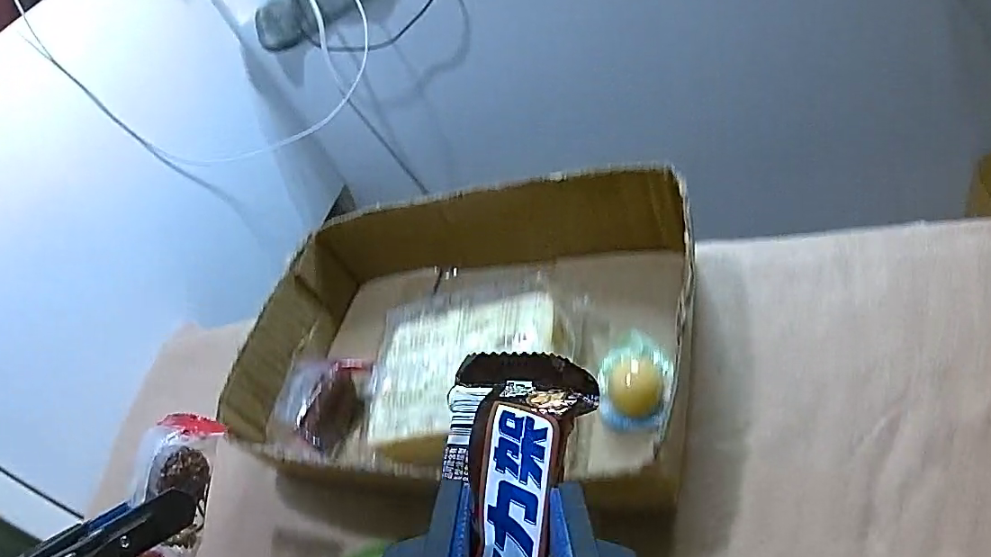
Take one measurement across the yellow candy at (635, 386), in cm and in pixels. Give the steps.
Real span ~ 2.9 cm
Edges: (635, 355), (635, 418)
Apparent span = 418 - 355 = 63 px
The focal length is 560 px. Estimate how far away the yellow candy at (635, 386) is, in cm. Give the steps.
Depth = focal length * real span / apparent span = 560 * 2.9 / 63 = 25.8 cm
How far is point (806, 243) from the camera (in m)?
0.28
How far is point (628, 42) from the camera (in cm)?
56.4
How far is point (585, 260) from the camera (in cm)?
32.9
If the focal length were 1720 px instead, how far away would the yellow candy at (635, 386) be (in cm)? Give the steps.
Depth = focal length * real span / apparent span = 1720 * 2.9 / 63 = 79.2 cm
